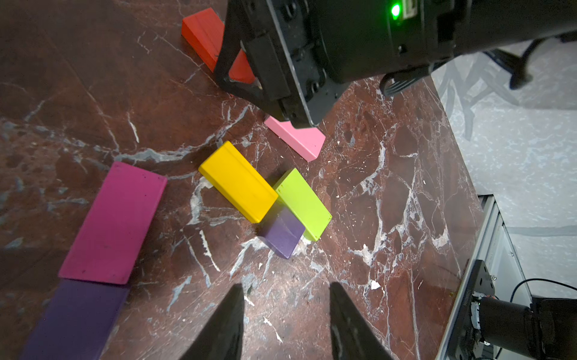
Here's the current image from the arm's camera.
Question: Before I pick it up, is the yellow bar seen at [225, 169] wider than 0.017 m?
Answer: Yes

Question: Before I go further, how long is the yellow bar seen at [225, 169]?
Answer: 0.059 m

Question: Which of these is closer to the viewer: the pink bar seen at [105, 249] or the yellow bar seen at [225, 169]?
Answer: The pink bar

